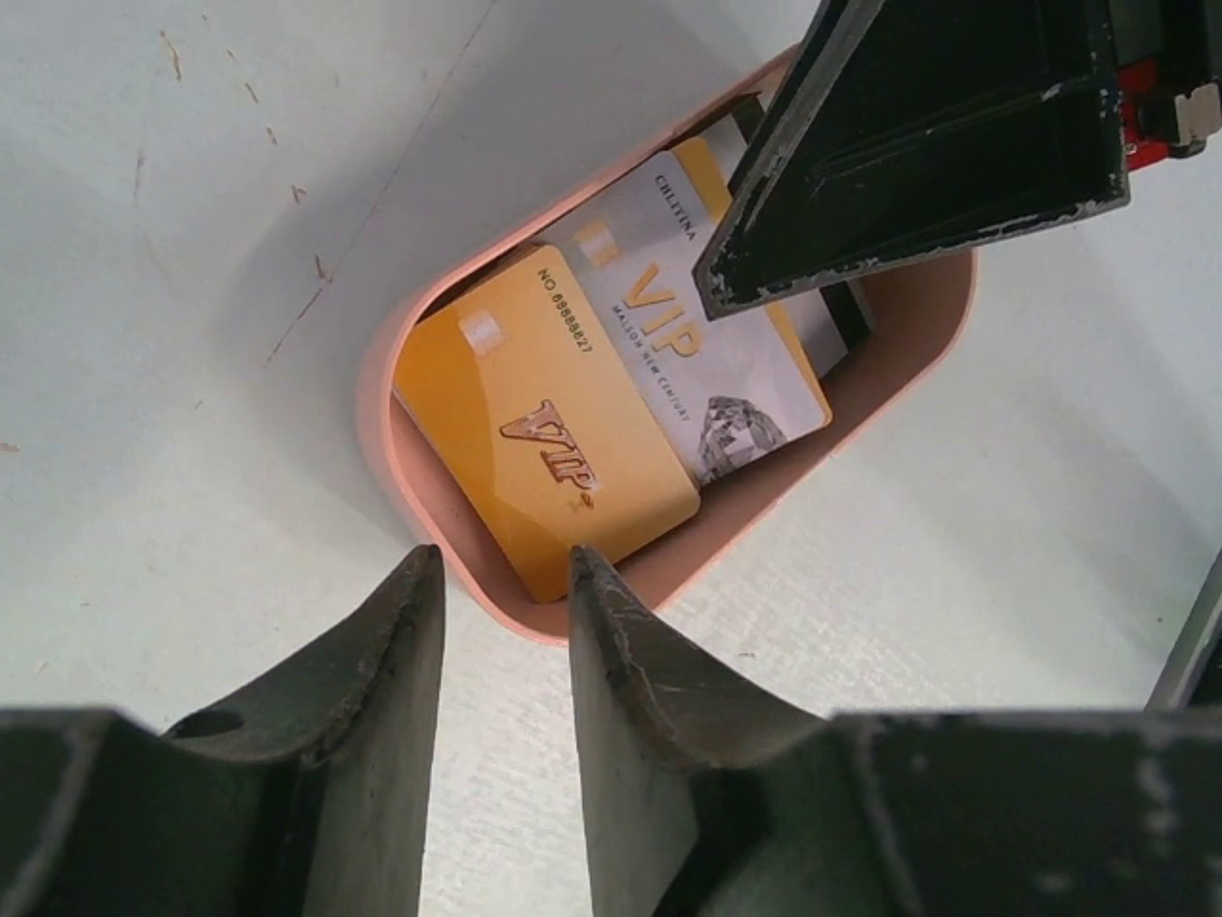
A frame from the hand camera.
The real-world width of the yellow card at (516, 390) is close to 0.05 m.
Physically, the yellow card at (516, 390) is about 0.08 m in length.
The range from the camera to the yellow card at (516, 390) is 0.22 m.
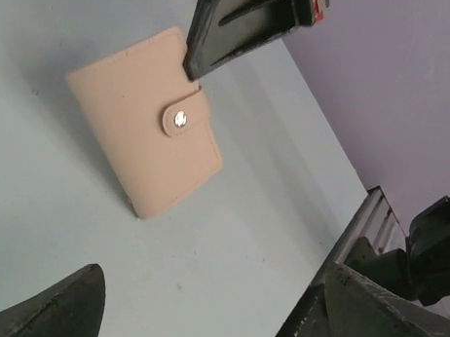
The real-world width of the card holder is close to 0.08 m.
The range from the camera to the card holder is 0.25 m.
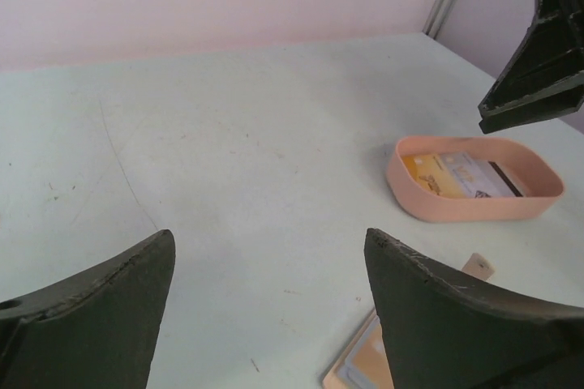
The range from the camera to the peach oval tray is 0.35 m.
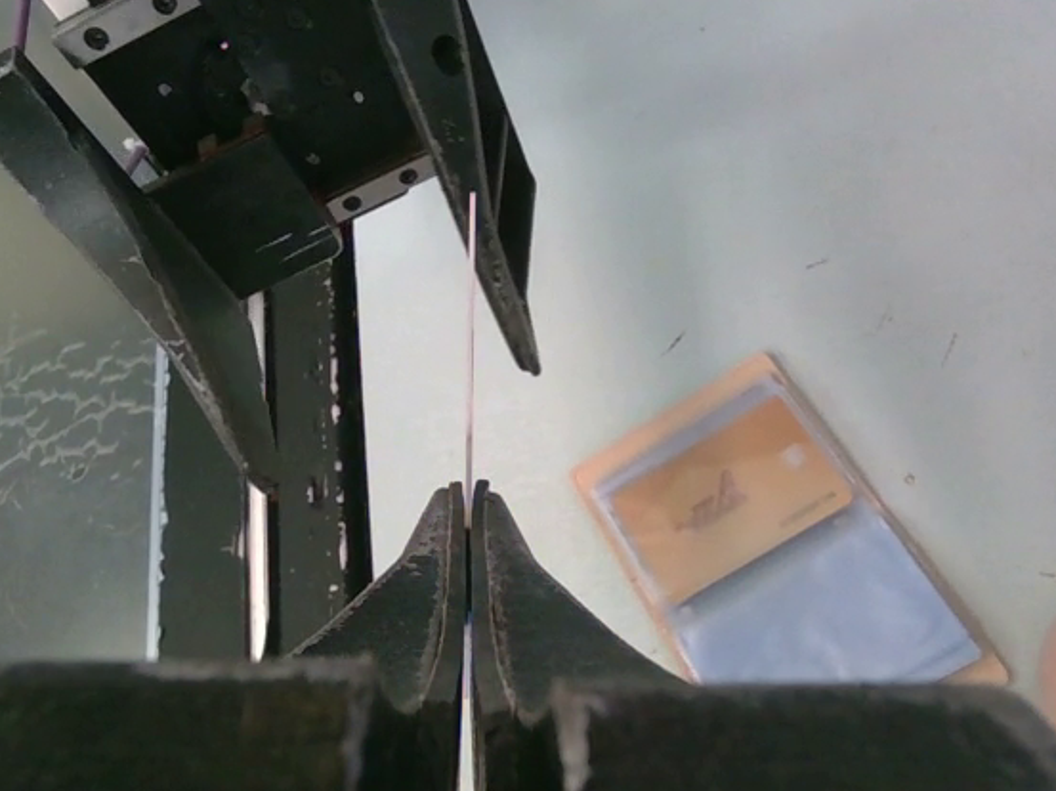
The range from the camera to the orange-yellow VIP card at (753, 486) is 0.34 m.
